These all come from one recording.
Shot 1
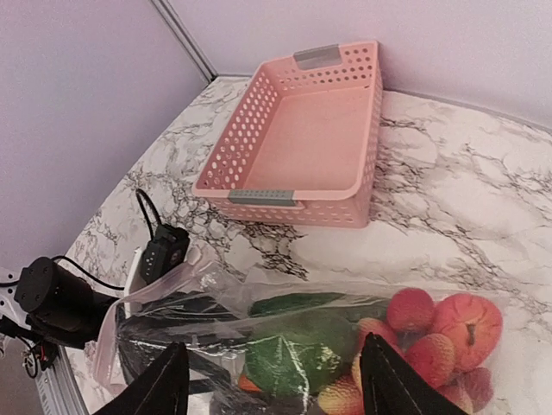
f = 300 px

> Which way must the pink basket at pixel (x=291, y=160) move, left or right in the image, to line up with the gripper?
left
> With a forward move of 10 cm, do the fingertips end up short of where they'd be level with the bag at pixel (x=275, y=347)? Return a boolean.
false
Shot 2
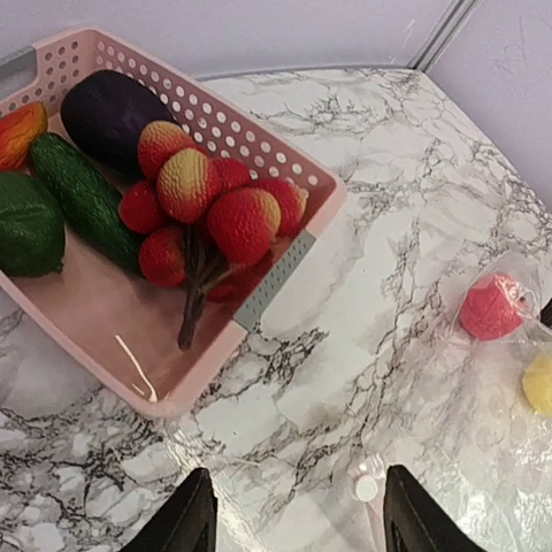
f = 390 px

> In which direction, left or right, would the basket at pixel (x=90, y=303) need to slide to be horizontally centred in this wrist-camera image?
right
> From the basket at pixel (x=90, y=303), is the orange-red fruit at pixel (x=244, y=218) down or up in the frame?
up
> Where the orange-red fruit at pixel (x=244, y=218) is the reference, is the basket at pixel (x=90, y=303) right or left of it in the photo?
left
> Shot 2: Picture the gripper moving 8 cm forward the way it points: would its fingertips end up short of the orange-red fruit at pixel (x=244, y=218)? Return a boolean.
true
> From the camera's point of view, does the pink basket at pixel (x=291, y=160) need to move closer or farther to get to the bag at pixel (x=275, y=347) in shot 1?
closer
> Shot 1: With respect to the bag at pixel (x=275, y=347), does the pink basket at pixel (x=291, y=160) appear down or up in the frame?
up
